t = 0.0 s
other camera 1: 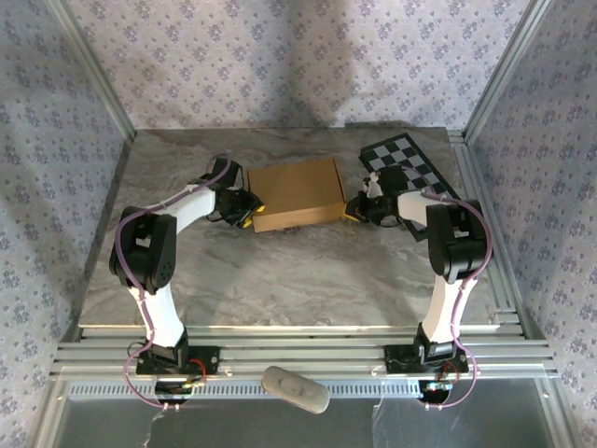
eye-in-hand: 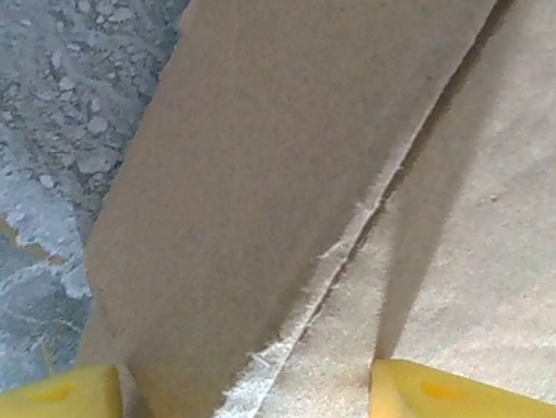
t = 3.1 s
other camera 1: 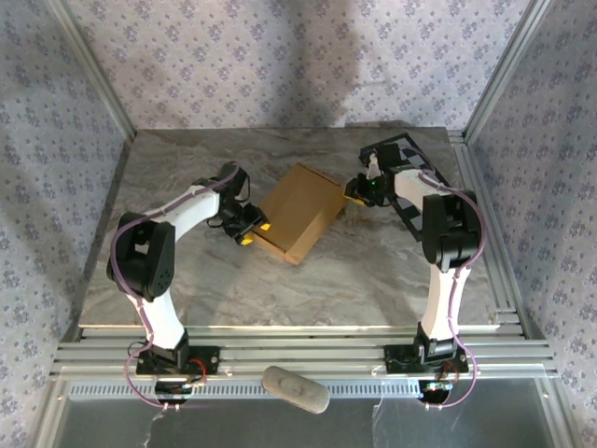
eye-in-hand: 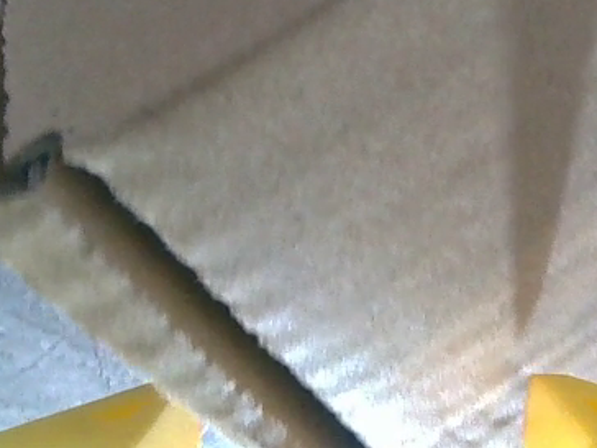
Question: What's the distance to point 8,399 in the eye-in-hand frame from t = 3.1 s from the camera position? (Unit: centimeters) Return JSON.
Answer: {"estimate_cm": 13.3}

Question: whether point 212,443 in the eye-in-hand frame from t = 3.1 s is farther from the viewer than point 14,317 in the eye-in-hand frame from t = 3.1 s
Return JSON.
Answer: {"estimate": true}

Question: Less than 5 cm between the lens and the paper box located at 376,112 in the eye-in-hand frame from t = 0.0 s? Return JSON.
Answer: {"estimate": false}

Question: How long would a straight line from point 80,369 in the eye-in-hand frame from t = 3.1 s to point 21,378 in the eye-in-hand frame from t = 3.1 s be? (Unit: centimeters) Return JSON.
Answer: {"estimate_cm": 1.1}

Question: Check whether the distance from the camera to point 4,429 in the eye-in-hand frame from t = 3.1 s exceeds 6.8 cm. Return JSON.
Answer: {"estimate": true}

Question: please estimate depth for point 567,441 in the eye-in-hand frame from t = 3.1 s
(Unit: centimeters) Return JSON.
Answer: {"estimate_cm": 7.6}

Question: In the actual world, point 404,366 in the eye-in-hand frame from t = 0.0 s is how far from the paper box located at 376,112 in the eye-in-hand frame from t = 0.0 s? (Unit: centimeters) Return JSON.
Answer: {"estimate_cm": 3.9}

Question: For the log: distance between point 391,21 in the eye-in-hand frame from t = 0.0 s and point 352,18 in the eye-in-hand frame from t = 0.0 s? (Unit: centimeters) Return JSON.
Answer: {"estimate_cm": 0.6}

